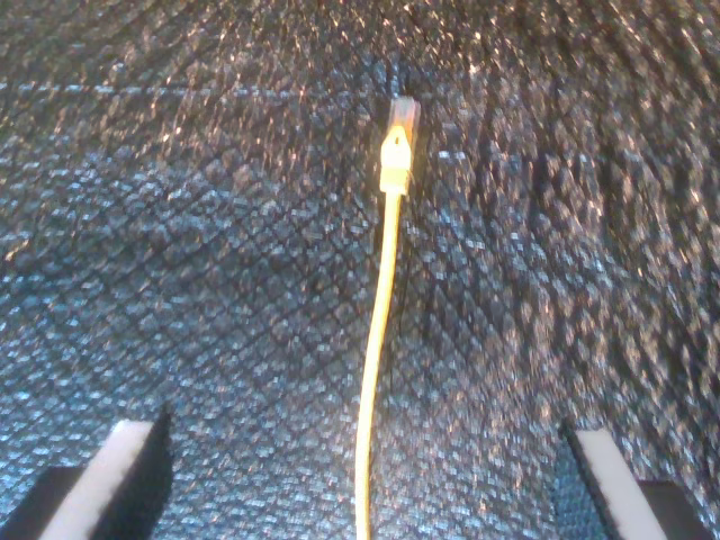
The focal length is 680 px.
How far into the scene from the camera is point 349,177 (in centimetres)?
28.7

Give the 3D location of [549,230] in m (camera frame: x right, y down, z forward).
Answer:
(0.075, -0.015, 0.286)

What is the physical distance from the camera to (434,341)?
29.2cm

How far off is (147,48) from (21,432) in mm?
173

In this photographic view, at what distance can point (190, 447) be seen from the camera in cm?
29.8

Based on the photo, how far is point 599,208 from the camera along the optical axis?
0.932 feet

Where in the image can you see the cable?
(381,326)

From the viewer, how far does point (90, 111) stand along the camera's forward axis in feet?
0.932

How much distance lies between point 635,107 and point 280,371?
18.3cm

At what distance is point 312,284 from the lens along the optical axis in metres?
0.291

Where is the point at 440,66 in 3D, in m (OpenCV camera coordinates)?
(0.029, -0.082, 0.280)

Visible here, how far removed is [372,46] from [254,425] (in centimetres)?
16.7

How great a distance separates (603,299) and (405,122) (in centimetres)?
11.1

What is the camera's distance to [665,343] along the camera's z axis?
11.37 inches

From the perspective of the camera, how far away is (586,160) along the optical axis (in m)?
0.282
